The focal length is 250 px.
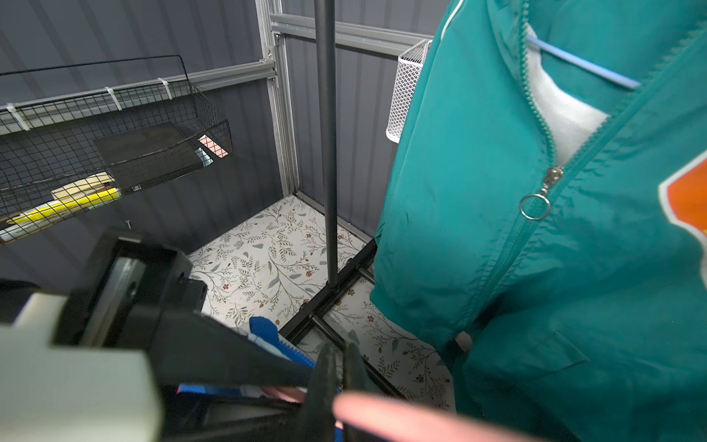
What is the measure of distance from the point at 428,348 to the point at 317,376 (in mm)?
516

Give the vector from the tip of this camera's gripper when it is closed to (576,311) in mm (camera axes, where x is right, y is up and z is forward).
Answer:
(175, -15, 90)

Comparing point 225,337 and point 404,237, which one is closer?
point 225,337

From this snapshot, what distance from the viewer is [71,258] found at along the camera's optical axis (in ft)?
1.709

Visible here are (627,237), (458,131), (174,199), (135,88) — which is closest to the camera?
(627,237)

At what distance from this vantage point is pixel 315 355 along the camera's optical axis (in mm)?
491

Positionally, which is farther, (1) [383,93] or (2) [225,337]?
(1) [383,93]

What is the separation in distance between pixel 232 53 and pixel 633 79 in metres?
0.677

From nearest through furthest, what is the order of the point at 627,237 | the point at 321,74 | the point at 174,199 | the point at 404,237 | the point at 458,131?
the point at 627,237 → the point at 458,131 → the point at 321,74 → the point at 404,237 → the point at 174,199

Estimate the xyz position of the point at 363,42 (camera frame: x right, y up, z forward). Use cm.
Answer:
(4.0, 31.1, 47.4)

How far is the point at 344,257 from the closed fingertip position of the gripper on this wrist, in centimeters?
58.1

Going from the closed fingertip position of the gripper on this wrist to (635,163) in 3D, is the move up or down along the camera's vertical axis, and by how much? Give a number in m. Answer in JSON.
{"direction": "up", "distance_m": 0.081}

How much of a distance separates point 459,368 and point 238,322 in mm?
433

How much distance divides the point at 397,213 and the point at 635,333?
0.230m

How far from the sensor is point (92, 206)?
39.2 cm

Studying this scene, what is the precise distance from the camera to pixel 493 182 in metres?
0.229

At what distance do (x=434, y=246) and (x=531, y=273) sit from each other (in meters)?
0.094

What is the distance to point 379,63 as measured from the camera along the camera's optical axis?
49.2cm

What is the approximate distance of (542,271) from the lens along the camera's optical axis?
23.3 centimetres

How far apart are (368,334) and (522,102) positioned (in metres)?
0.468

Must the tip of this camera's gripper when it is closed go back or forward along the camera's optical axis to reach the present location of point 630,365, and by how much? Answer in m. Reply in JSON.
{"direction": "forward", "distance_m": 0.069}

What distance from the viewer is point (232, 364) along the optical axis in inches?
3.58

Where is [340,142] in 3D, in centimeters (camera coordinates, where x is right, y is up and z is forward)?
(-0.6, 18.7, 66.5)

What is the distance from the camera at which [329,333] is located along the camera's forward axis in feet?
1.623

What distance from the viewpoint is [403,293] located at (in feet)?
1.140

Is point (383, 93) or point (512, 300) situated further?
point (383, 93)

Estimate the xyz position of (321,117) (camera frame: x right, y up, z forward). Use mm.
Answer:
(-28, 124, 333)
